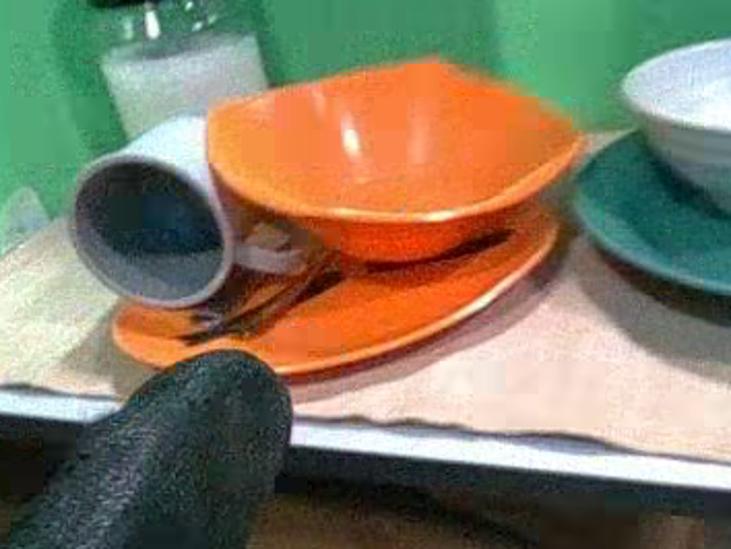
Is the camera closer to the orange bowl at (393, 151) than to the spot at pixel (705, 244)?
no
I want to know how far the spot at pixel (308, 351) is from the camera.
36.9 cm
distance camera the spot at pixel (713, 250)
37.2 cm
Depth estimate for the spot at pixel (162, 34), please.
55.4 cm
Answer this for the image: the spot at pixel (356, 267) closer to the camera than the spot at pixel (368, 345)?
no
